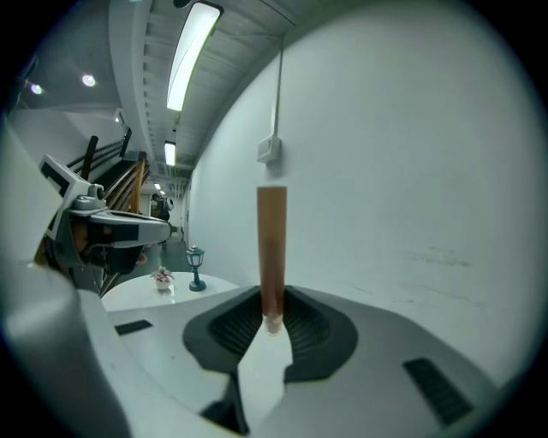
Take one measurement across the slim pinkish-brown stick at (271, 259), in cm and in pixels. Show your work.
Real size: about 1.6 cm
Endpoints: (259, 259), (284, 259)
Size in pixels = 284 - 259 = 25 px
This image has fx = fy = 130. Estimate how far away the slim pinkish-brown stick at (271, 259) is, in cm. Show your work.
Depth = focal length * real size / size in pixels = 130 * 1.6 / 25 = 8.3 cm
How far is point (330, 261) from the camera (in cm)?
30.0
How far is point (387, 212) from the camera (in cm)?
21.0
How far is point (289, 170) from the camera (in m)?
0.41
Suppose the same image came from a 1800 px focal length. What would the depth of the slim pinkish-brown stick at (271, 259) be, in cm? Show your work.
Depth = focal length * real size / size in pixels = 1800 * 1.6 / 25 = 115.2 cm
